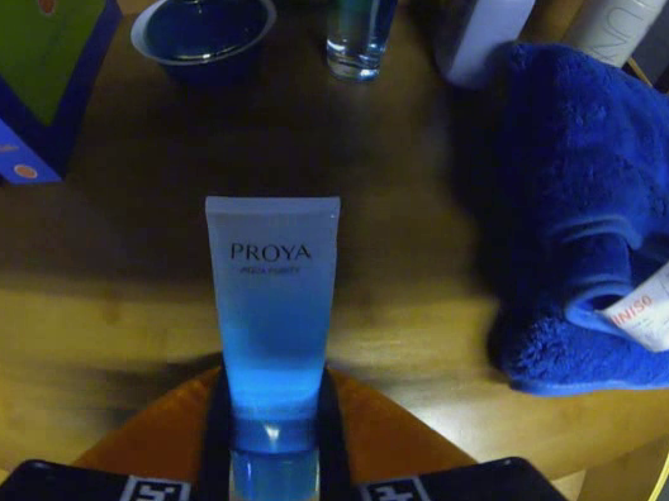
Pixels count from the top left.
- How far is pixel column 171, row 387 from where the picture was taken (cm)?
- 15.9 cm
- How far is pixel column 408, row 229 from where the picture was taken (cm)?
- 19.4 cm
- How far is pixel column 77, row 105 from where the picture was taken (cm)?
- 19.3 cm
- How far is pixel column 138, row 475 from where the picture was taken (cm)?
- 7.1 cm
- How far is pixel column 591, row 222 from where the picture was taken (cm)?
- 11.9 cm
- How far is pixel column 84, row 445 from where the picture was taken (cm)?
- 14.2 cm
